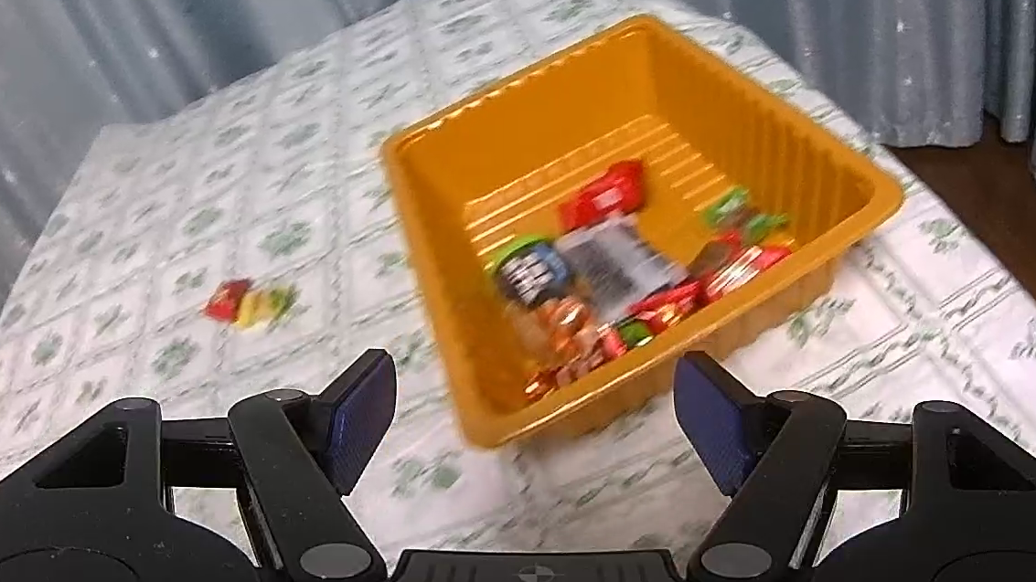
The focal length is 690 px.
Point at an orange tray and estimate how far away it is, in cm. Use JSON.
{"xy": [478, 175], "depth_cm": 48.8}
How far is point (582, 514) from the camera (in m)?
0.285
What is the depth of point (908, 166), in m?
1.377
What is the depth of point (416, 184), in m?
0.449
